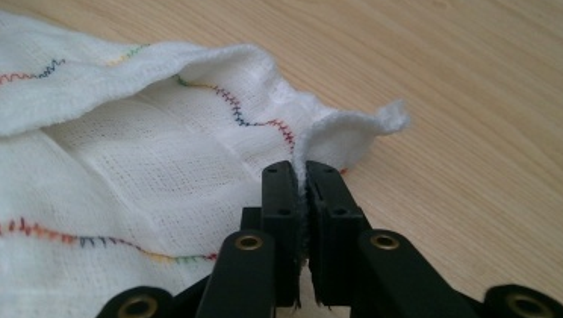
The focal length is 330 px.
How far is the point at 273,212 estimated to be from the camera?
0.08 m

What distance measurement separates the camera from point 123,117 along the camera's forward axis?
106 mm

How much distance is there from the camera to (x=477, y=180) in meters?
0.15

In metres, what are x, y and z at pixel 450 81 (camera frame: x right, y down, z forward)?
(0.093, -0.043, 0.184)

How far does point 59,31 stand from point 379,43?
158 millimetres

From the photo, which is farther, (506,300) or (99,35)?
(99,35)

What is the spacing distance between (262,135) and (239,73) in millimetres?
29

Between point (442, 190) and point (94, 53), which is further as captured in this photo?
point (442, 190)

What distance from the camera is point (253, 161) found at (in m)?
0.12

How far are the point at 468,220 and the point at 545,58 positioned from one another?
14.1cm

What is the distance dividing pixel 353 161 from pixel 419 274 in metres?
0.09

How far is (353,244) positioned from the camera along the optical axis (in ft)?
0.24

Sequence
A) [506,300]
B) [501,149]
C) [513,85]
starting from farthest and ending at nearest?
1. [513,85]
2. [501,149]
3. [506,300]

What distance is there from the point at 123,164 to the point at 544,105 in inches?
8.63

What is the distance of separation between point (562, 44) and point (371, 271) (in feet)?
0.82

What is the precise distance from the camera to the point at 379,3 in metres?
0.20

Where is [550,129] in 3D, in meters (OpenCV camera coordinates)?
(0.145, -0.016, 0.181)

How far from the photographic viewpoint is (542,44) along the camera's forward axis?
0.717ft

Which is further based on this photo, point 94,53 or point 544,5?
point 544,5

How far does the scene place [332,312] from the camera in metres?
0.11

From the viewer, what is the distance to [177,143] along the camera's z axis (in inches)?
4.19

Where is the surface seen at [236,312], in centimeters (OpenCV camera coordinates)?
(-0.7, 2.3, 4.9)

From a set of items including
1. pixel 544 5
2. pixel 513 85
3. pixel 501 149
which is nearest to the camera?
pixel 501 149
